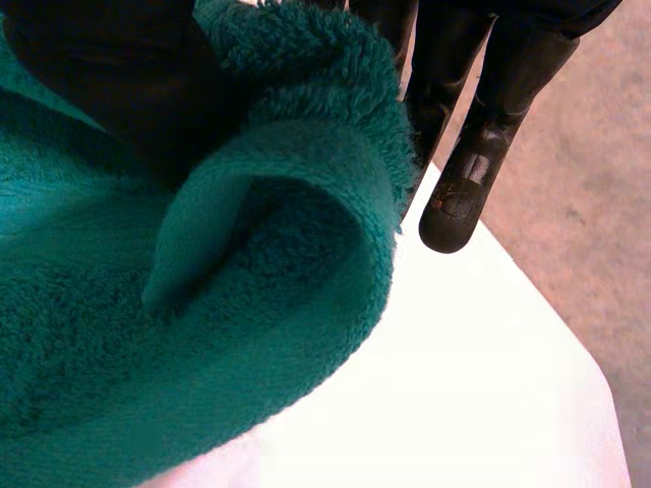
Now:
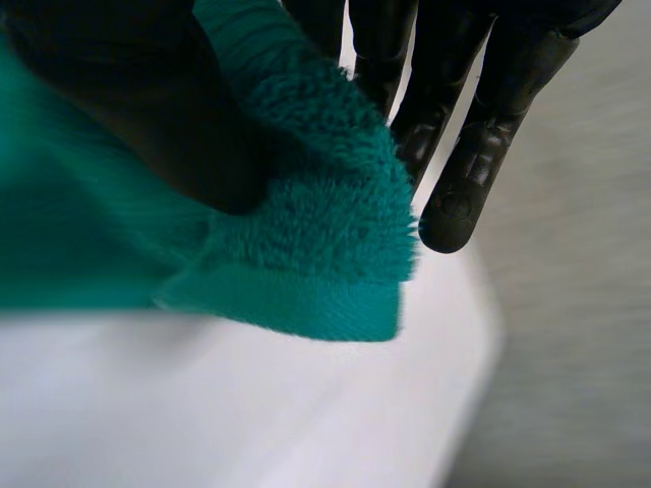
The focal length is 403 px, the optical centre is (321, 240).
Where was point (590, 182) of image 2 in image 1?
[643, 185]
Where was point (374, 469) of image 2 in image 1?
out of view
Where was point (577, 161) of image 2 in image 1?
[620, 169]
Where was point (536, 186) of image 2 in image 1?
[586, 205]
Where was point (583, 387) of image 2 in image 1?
out of view
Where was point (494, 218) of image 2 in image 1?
[553, 249]
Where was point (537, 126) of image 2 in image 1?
[566, 149]
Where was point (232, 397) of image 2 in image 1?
out of view
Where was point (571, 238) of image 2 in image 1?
[645, 246]
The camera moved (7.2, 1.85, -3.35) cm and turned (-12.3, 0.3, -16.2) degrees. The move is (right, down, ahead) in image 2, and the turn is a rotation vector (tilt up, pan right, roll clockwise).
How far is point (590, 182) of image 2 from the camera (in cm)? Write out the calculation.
Same point in image 1: (643, 185)
Lens distortion: small
Without the rotation = (643, 185) rotated by (12.3, -0.3, 16.2) degrees = (664, 191)
Shift in x = 664 - 590 = 74 px
Pixels from centre = 664 - 321 = 343 px
Depth = (focal length * move right - pixels from centre * move ahead) / shift = (403 * 7.2 - 343 * (-3.35)) / 74 = (2901.6 - (-1149.05)) / 74 = 4050.65 / 74 = 54.7 cm
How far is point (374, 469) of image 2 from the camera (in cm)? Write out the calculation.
Same point in image 1: out of view, so can't triangulate
Depth by eye ~ 36.5 cm
